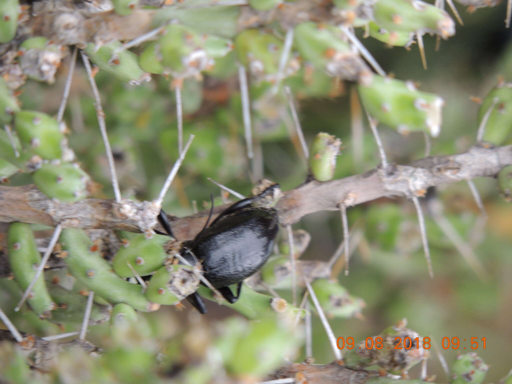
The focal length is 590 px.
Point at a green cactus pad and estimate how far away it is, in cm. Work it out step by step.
Position in the image: (99, 272)
Edge pixels: (60, 237), (150, 311)
Apparent size = √((150 - 60)² + (311 - 237)²) = 117 px
Actual size ≈ 2.3 cm
Distance = focal length × actual size / apparent size = 590 × 2.3 / 117 = 11.6 cm
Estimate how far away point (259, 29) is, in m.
0.117
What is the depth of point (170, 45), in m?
0.108
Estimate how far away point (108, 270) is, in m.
0.117
